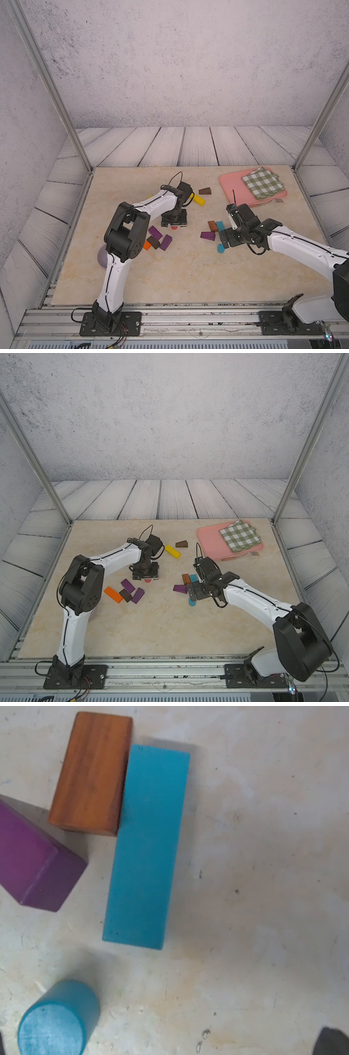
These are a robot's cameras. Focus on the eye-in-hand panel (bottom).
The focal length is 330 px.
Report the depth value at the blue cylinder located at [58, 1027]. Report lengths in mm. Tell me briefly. Approximately 137 mm.
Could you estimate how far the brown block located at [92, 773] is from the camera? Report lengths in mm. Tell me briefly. About 156 mm from the camera.
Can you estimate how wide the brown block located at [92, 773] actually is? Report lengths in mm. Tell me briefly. About 31 mm.
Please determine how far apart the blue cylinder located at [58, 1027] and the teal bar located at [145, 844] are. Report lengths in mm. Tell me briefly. My estimate is 82 mm.
